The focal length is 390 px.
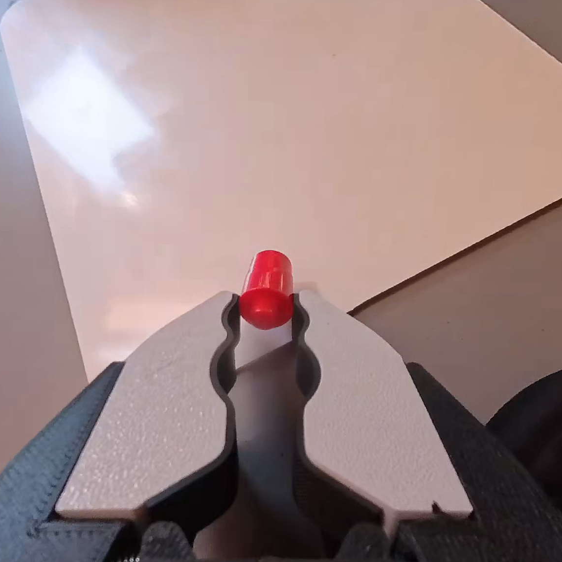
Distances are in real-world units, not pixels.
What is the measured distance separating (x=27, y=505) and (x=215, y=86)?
0.684 ft

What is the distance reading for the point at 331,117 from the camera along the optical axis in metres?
0.191

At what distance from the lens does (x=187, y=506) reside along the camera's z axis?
0.209ft

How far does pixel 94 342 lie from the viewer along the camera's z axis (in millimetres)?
166

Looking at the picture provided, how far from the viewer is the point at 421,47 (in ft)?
0.647

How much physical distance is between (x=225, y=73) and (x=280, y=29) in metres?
0.037

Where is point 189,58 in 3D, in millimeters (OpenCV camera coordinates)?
(-51, -120, 231)

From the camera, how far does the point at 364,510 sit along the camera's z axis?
6.2 centimetres

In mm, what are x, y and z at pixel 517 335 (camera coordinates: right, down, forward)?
(79, 19, 134)

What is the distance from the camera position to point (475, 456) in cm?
7.0

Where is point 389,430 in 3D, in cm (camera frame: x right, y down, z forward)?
(2.1, 3.0, 7.5)

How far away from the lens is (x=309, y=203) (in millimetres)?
173

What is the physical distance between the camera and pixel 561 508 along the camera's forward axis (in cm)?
9.7

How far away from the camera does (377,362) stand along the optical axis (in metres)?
0.095
